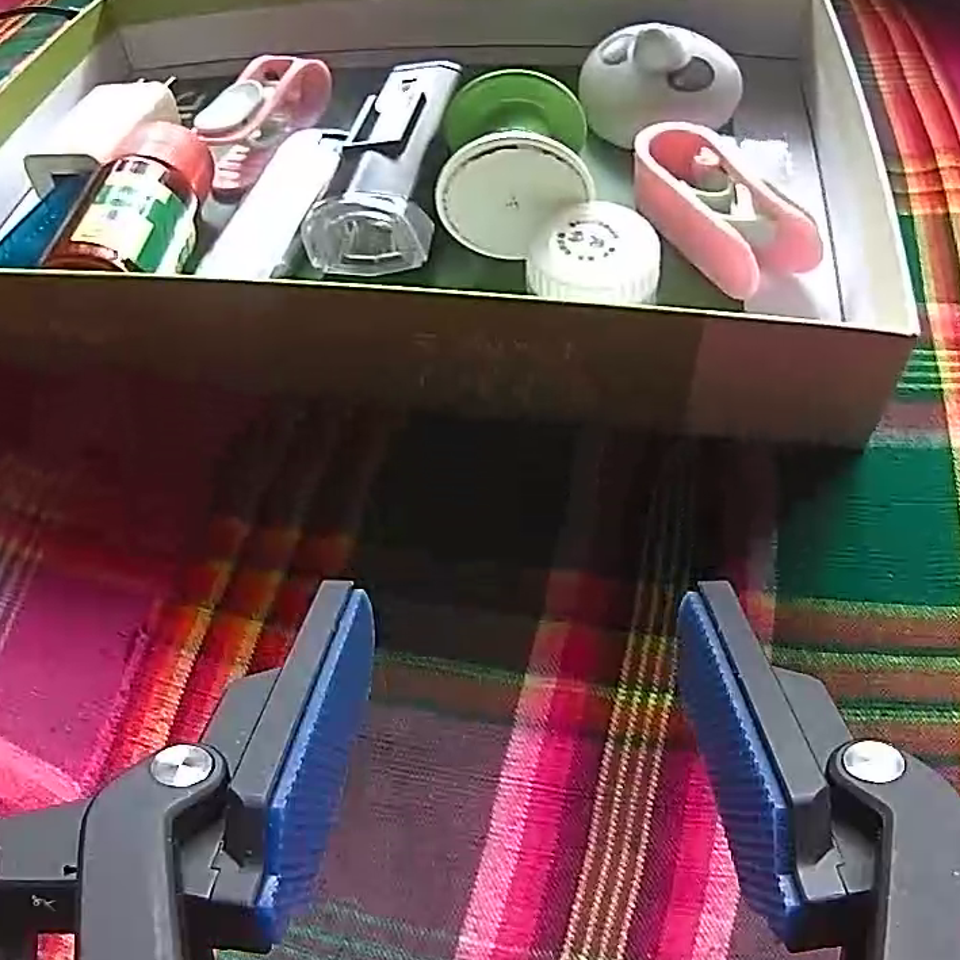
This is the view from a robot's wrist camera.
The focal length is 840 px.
object width the green-and-white spool:
29 mm
the shallow cardboard box depth value:
153 mm
the pink clip case @ x=727, y=206 depth (from camera):
181 mm
the white lid camera depth:
164 mm
the pink clip case @ x=727, y=206 ↔ the red-capped jar @ x=138, y=206 distance:
132 mm
camera-nearest of the green-and-white spool and the grey rounded case @ x=660, y=77:
the green-and-white spool
